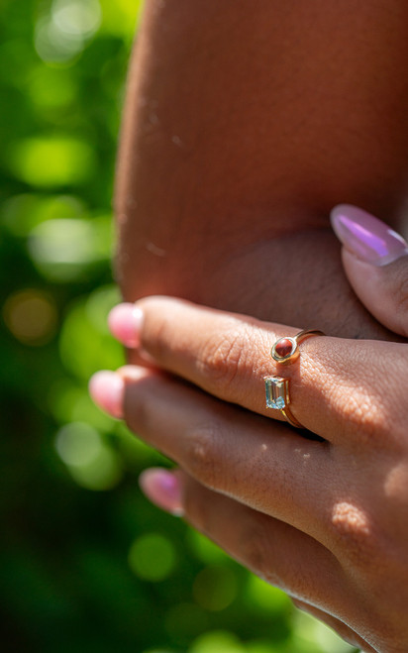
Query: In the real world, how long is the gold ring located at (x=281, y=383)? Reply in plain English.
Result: It comes to about 2 centimetres.
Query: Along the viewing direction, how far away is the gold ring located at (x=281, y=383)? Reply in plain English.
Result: Looks like 27 centimetres.
